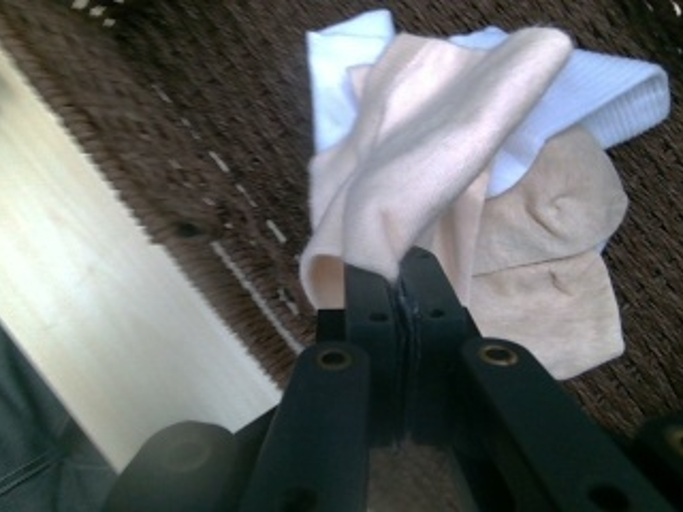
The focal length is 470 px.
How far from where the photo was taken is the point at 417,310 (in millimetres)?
83

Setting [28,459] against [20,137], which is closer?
[20,137]

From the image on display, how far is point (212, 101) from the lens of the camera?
0.890 feet

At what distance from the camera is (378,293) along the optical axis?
0.09 metres

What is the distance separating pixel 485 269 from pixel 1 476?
0.42 metres

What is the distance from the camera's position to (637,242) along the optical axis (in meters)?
0.26

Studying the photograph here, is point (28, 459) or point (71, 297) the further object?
point (28, 459)

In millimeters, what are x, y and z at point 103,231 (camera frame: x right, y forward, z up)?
(-147, 287, 15)

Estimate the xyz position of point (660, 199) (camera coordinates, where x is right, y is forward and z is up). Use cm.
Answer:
(17.9, 25.7, 3.2)

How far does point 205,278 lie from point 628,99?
22.7 cm

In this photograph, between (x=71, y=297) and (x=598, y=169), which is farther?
(x=71, y=297)

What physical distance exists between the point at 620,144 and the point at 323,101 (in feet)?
0.55

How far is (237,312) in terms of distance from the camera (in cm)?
17.1

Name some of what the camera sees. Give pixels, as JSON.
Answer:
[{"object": "peach cloth", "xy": [427, 150]}]

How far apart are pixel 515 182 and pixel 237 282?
0.488 ft

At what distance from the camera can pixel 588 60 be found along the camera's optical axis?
0.23 meters

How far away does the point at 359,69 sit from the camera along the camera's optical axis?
0.23 m

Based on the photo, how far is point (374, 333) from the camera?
8.0 centimetres
